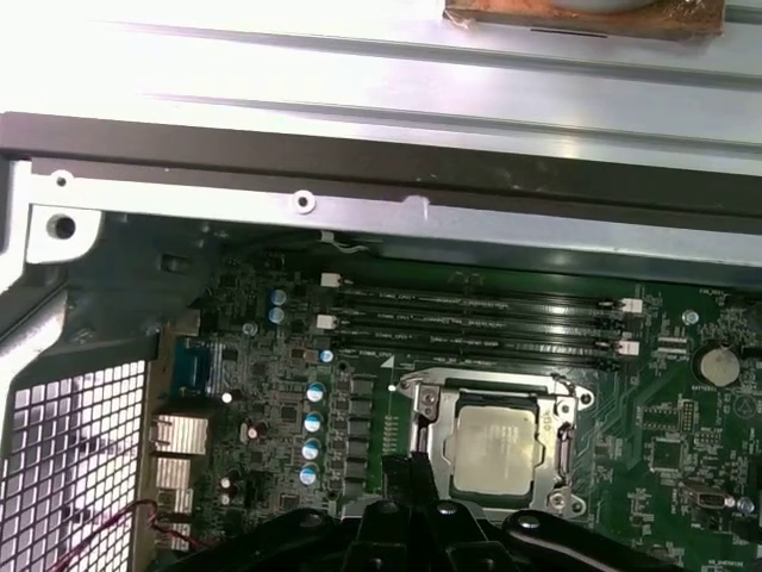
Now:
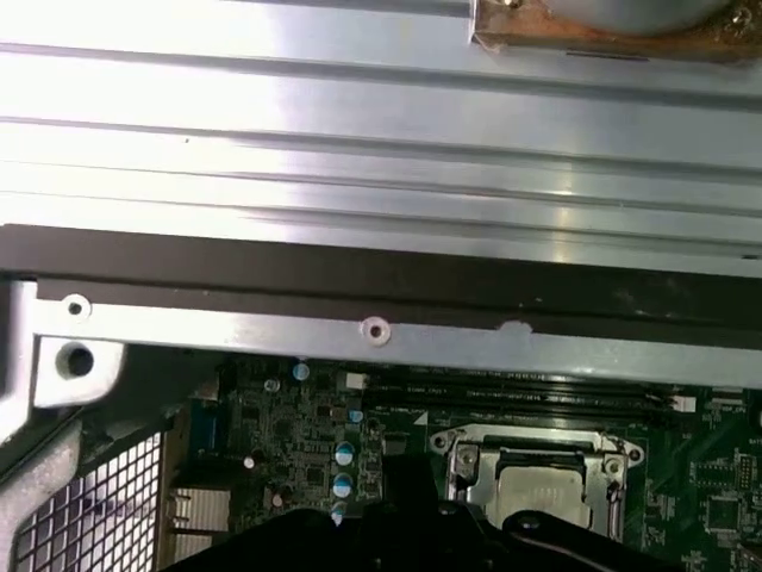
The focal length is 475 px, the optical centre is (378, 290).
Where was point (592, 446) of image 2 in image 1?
[546, 389]
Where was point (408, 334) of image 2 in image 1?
[329, 204]
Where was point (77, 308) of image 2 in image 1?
[63, 181]
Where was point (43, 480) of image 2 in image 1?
[34, 340]
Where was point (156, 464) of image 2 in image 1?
[140, 389]
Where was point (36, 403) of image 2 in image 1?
[29, 259]
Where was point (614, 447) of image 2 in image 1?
[567, 391]
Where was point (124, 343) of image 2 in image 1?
[100, 211]
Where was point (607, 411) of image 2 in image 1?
[560, 357]
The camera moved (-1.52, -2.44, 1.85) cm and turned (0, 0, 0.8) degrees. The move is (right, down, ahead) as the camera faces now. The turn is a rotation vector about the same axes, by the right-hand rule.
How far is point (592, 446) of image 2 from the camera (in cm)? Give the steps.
Match in image 1: (546, 389)
Lens distortion: small
Without the rotation = (546, 389) rotated by (0, 0, -0.8) degrees = (547, 387)
Disparity in y = 387 − 446 = -59 px
Pixels from centre = 387 − 290 = 97 px
Depth = (focal length × move down − pixels from centre × move ahead) ÷ disparity = (475 × (-2.44) − 97 × 1.85) ÷ (-59) = (-1159 − 179.45) ÷ (-59) = -1338.45 ÷ (-59) = 22.7 cm
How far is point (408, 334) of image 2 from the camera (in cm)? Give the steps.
Match in image 1: (329, 204)
Lens distortion: small
Without the rotation = (329, 204) rotated by (0, 0, -0.8) degrees = (328, 205)
Disparity in y = 205 − 334 = -129 px
Pixels from centre = 205 − 290 = -85 px
Depth = (focal length × move down − pixels from centre × move ahead) ÷ disparity = (475 × (-2.44) − (-85) × 1.85) ÷ (-129) = (-1159 − (-157.25)) ÷ (-129) = -1001.75 ÷ (-129) = 7.8 cm
